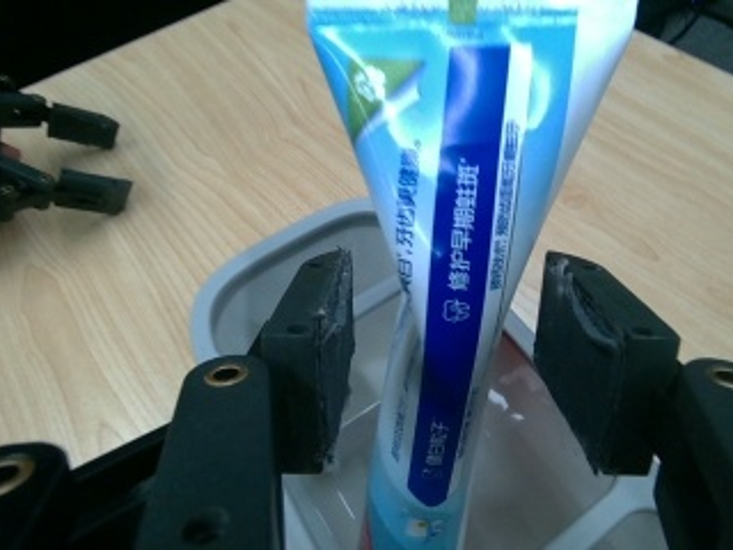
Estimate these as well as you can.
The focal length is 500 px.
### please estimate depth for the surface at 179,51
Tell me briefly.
About 17.1 inches from the camera.

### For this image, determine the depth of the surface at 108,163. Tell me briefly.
Looks like 14.4 inches.

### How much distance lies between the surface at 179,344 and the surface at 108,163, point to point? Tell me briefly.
Close to 6.7 inches.

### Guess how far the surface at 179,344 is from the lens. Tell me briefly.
Somewhere near 10.7 inches.

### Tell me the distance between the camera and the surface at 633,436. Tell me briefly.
The surface at 633,436 sits about 3.0 inches away.

